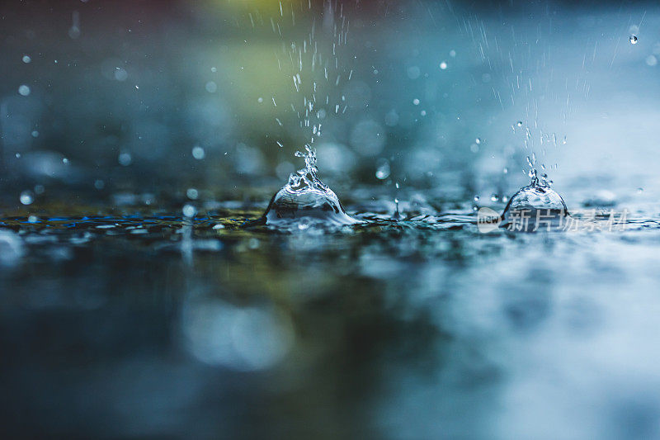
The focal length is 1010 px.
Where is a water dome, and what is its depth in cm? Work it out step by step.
Position in the image: (306, 198)
Edges: (277, 192), (360, 221)
Span in pixels = sqrt((360 - 277)^2 + (221 - 192)^2) = 88 px
True span ≈ 1.9 cm
Distance from the camera = focal length * true span / span in pixels = 1010 * 1.9 / 88 = 21.8 cm
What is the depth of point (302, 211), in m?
0.21
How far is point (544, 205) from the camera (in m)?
0.22
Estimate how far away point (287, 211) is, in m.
0.21
